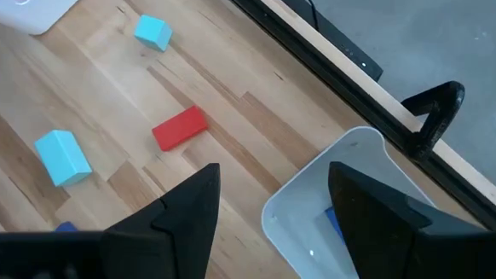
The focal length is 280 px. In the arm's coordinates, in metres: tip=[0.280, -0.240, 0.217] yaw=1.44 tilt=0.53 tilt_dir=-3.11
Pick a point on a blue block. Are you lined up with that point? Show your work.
Blue block: at (152, 31)
Spot straight below the gripper: (278, 173)
Offset right in the picture ≈ -0.149 m
Offset up in the picture ≈ 0.168 m
Picture right, in the arm's axes = (cos(yaw), sin(yaw)) = (cos(1.44), sin(1.44)) = (0.130, 0.991)
Picture up, in the arm's axes = (-sin(yaw), cos(yaw)) = (-0.991, 0.130)
Move = offset right × picture right + offset up × picture up = -0.149 × (0.130, 0.991) + 0.168 × (-0.991, 0.130) = (-0.186, -0.126) m
Target = tip + move = (0.280, -0.240) + (-0.186, -0.126) = (0.094, -0.366) m
Length of the move = √((-0.186)² + (-0.126)²) = 0.225 m
Lined up (within 0.02 m)? 0.225 ≥ 0.02, so no
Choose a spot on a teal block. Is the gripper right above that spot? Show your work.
Teal block: at (57, 148)
Spot straight below the gripper: (278, 173)
Offset right in the picture ≈ -0.259 m
Offset up in the picture ≈ 0.028 m
Picture right, in the arm's axes = (cos(yaw), sin(yaw)) = (cos(1.44), sin(1.44)) = (0.130, 0.991)
Picture up, in the arm's axes = (-sin(yaw), cos(yaw)) = (-0.991, 0.130)
Move = offset right × picture right + offset up × picture up = -0.259 × (0.130, 0.991) + 0.028 × (-0.991, 0.130) = (-0.061, -0.253) m
Target = tip + move = (0.280, -0.240) + (-0.061, -0.253) = (0.219, -0.493) m
Length of the move = √((-0.061)² + (-0.253)²) = 0.260 m
Lined up (within 0.02 m)? 0.260 ≥ 0.02, so no
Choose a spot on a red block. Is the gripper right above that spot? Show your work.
Red block: at (184, 125)
Spot straight below the gripper: (278, 173)
Offset right in the picture ≈ -0.112 m
Offset up in the picture ≈ 0.056 m
Picture right, in the arm's axes = (cos(yaw), sin(yaw)) = (cos(1.44), sin(1.44)) = (0.130, 0.991)
Picture up, in the arm's axes = (-sin(yaw), cos(yaw)) = (-0.991, 0.130)
Move = offset right × picture right + offset up × picture up = -0.112 × (0.130, 0.991) + 0.056 × (-0.991, 0.130) = (-0.070, -0.104) m
Target = tip + move = (0.280, -0.240) + (-0.070, -0.104) = (0.210, -0.344) m
Length of the move = √((-0.070)² + (-0.104)²) = 0.125 m
Lined up (within 0.02 m)? 0.125 ≥ 0.02, so no
